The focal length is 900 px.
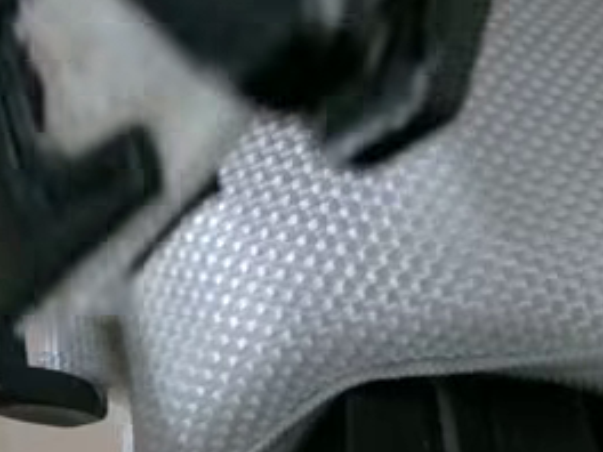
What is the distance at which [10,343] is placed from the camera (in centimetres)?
8.5

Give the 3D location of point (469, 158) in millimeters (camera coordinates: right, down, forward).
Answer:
(14, -6, 75)

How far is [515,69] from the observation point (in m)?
0.081

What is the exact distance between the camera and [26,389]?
86 millimetres

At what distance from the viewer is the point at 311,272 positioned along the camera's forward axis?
0.233 ft

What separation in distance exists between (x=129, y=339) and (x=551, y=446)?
38 mm

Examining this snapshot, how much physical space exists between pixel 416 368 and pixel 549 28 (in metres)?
0.037

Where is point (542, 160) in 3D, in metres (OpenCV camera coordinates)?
(0.020, -0.006, 0.075)

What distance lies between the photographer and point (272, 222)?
73mm

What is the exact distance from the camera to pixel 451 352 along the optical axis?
2.68 inches

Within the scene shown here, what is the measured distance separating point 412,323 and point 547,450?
0.046ft

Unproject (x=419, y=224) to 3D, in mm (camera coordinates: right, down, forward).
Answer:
(9, 0, 71)

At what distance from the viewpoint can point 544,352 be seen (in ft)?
0.224

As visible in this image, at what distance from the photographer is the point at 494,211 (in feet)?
0.237

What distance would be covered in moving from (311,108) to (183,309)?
0.079 feet

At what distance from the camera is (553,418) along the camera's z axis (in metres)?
0.069

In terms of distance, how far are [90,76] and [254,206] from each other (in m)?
0.016
